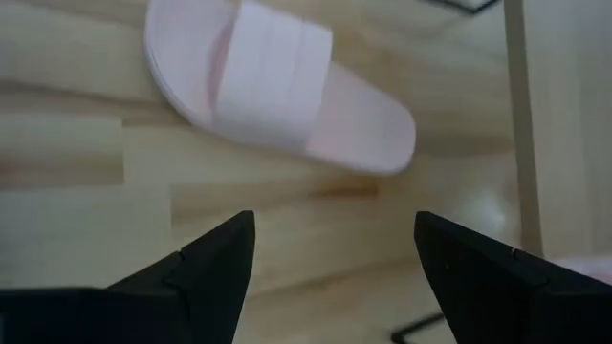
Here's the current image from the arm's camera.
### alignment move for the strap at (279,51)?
left by 3.0 cm, up by 6.3 cm

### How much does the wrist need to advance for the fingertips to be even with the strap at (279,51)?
about 13.4 cm

